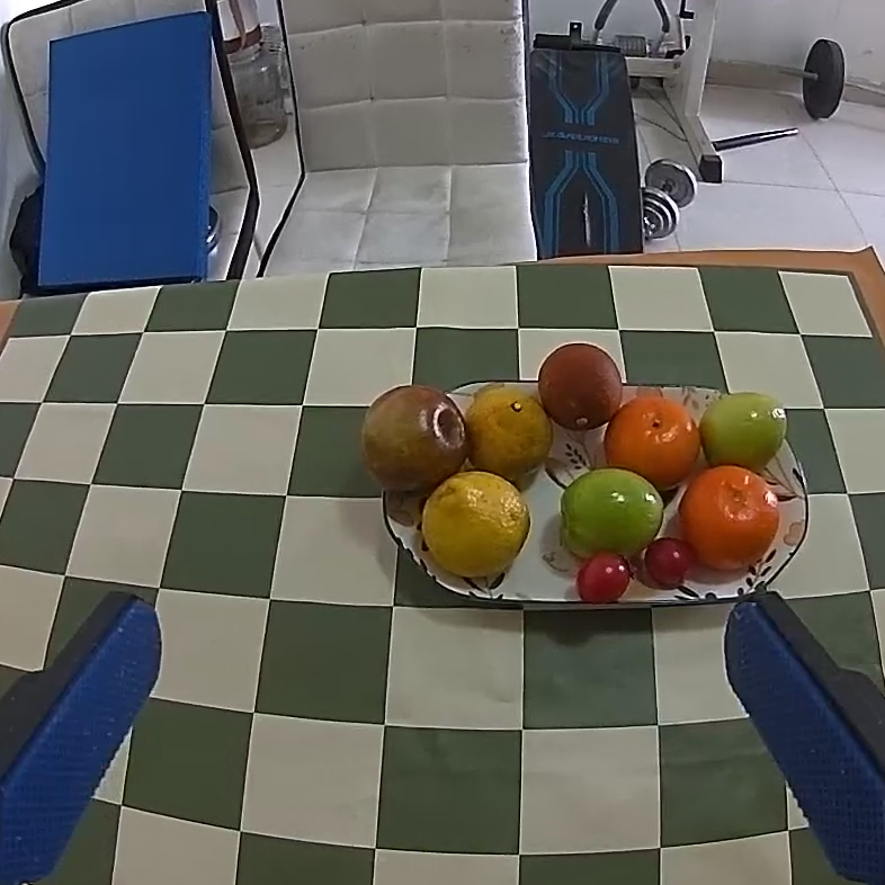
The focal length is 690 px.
After img = np.flipud(img), which side of the brown pomegranate is the dark red fruit @ (580, 385) on, left or right?
1: right
2: left
1
Looking from the bottom of the picture upward, is the lemon seen later than the dark red fruit @ (580, 385)?
1: no
2: yes
1
To crop the lemon out of the photo while keeping the dark red fruit @ (580, 385), which edge should you trim from: bottom or top?
1: bottom
2: top
1
If tape were laid horizontally from the left edge of the picture, which would it reach using less tape, the brown pomegranate or the dark red fruit @ (580, 385)?
1: the brown pomegranate
2: the dark red fruit
1
